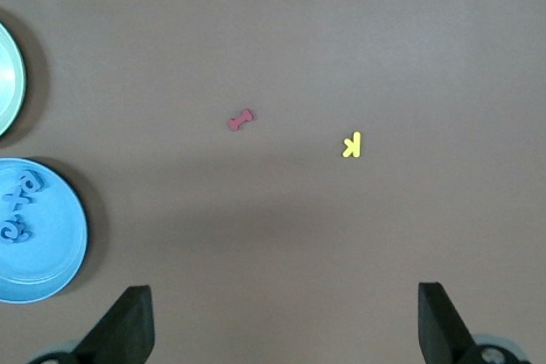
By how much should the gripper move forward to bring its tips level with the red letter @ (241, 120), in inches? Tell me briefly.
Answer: I'd say 17.1 inches.
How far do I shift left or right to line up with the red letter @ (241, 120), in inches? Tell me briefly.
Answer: Maybe 3.3 inches left.
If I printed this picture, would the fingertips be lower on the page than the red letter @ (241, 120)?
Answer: Yes.
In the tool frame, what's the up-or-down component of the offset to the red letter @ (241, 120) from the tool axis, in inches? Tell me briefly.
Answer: Looks like 0.7 inches up.
